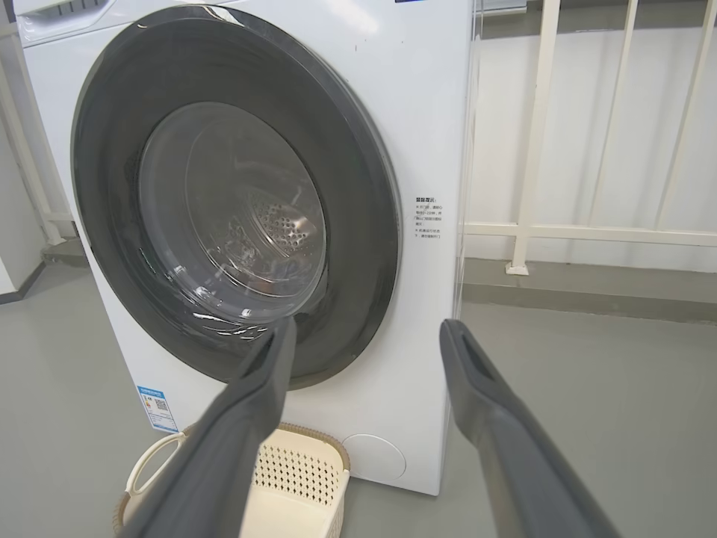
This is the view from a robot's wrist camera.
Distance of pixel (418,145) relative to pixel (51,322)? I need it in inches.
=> It's about 54.2 inches.
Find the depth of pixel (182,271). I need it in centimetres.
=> 55.1 centimetres from the camera.
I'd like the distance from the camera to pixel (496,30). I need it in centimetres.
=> 99.3 centimetres, roughly.
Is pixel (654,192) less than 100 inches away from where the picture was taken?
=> Yes
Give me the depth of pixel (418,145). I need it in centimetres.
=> I'd say 37.6 centimetres.
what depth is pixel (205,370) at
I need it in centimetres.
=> About 53.3 centimetres.
